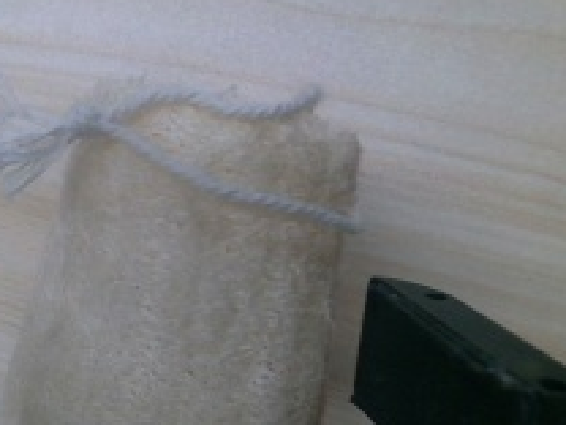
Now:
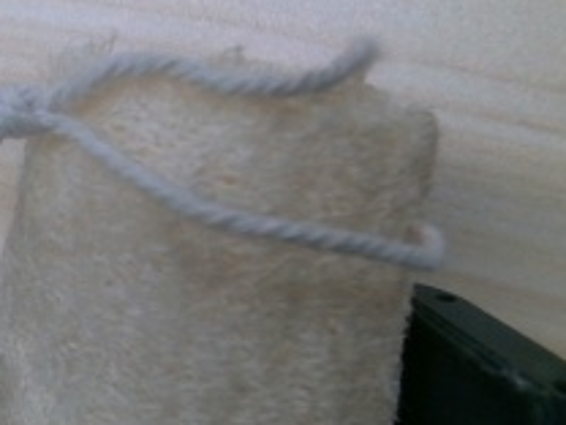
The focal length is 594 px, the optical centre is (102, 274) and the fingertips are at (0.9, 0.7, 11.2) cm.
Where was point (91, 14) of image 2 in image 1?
[92, 62]
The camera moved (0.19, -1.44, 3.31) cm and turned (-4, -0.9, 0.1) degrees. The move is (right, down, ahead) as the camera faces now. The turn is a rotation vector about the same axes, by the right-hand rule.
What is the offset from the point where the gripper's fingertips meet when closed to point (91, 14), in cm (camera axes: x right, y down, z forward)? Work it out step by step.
Match in image 1: (92, 62)
Lens distortion: small
With the camera's turn undone = (92, 62) rotated by (4, 0.9, -0.1) degrees = (101, 14)
Disparity in x = 101 - 91 = 10 px
Pixels from centre = 101 - 102 = -1 px
Depth = (focal length × move right - pixels from centre × move ahead) / disparity = (594 × 0.19 - (-1) × 3.31) / 10 = (112.86 - (-3.31)) / 10 = 116.17 / 10 = 11.6 cm
Right of the camera = (x - centre x) × depth / focal length = (91 - 102) × 11.6 / 594 = -0.2 cm
Down from the camera = (y - centre y) × depth / focal length = (14 - 274) × 11.6 / 594 = -5.1 cm
Offset = (right, down, depth) - fingertips = (-0.2, -5.1, 11.6) - (0.9, 0.7, 11.2) = (-1.1, -5.8, 0.4) cm
Would closing now pinch that exact spot? no
